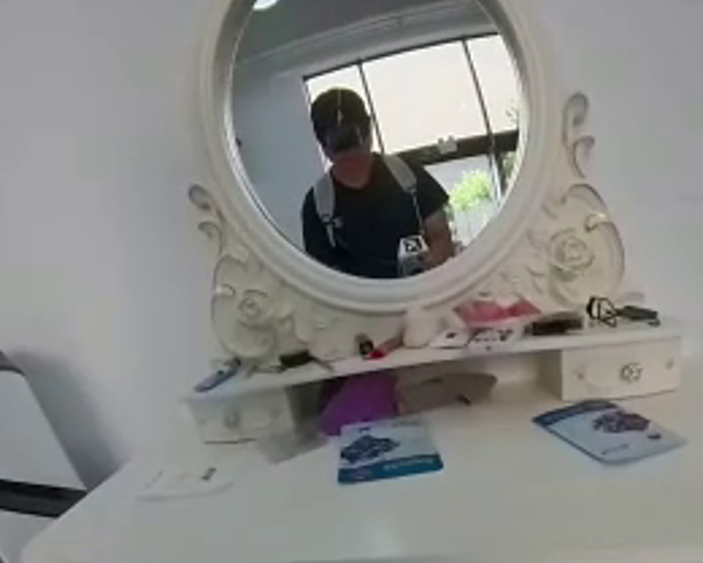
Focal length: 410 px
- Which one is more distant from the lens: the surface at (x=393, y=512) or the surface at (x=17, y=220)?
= surface at (x=17, y=220)
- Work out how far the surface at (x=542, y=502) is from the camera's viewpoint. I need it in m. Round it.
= 0.31
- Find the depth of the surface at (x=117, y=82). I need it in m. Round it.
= 0.70
